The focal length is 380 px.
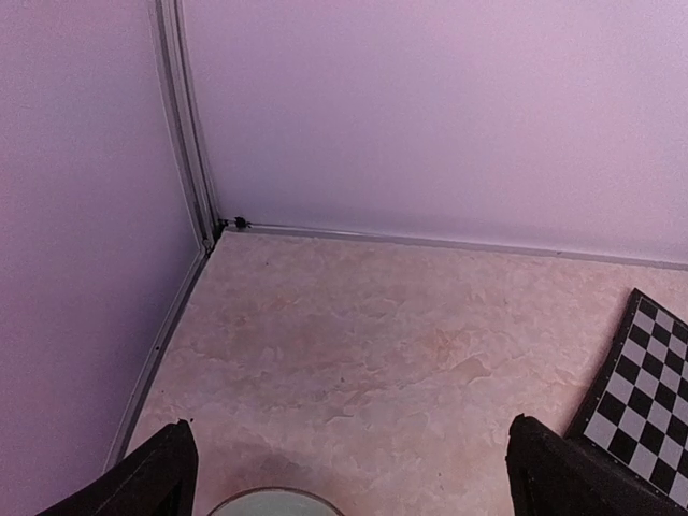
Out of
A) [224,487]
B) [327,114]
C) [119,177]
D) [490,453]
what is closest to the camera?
[224,487]

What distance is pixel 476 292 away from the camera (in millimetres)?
449

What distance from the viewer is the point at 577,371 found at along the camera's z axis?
14.22 inches

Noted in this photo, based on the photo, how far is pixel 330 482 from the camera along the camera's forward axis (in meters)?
0.286

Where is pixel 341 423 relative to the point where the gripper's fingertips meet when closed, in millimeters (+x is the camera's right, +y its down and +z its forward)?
(-5, 101, 234)

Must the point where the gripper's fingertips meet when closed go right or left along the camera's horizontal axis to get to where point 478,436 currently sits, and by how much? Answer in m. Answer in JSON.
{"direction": "right", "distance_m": 0.124}

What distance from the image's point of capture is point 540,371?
0.364 m

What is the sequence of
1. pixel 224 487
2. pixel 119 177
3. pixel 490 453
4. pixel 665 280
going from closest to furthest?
pixel 224 487, pixel 490 453, pixel 119 177, pixel 665 280

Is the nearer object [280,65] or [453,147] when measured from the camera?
[280,65]

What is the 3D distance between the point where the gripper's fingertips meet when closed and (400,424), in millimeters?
260

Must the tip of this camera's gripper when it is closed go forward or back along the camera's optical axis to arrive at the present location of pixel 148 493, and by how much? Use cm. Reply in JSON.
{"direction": "back", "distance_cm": 2.6}

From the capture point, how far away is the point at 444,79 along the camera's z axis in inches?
15.26

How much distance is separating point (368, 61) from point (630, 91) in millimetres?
336

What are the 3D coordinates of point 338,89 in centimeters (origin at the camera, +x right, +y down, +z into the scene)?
(-0.8, -19.5, 41.0)

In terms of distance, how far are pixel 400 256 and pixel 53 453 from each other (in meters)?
0.455

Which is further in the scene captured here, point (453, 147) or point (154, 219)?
point (453, 147)

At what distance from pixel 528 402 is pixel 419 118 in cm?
33.9

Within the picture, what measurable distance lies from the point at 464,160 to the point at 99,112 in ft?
1.379

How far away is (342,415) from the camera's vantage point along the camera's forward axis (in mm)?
334

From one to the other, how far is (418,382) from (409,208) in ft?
0.817

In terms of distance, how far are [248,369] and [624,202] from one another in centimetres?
56.5

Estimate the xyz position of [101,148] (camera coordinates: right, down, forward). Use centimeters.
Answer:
(-23.2, -10.5, 30.1)

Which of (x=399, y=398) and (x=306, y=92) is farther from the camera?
(x=306, y=92)

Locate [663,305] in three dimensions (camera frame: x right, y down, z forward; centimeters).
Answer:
(47.8, 7.1, 42.6)

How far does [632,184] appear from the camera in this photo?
0.440m

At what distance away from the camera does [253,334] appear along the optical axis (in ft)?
1.315

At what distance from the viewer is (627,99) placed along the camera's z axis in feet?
1.178
